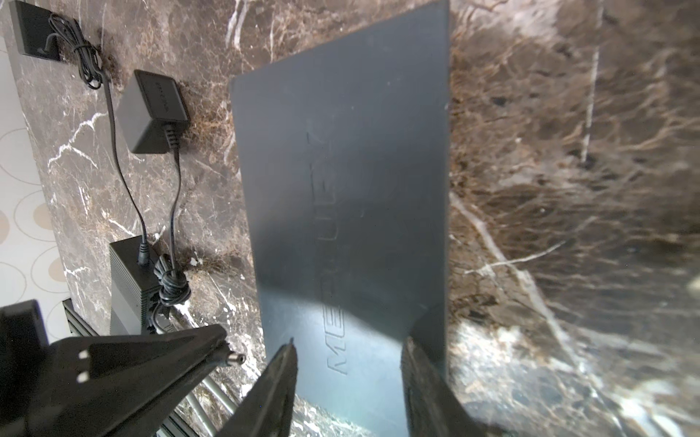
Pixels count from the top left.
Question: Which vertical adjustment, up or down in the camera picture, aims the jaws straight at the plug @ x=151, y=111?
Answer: up

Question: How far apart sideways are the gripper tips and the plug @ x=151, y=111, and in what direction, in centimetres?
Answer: 13.1cm to the left

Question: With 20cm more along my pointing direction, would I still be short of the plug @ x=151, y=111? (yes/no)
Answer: no

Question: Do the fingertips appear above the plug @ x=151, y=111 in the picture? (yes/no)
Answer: no

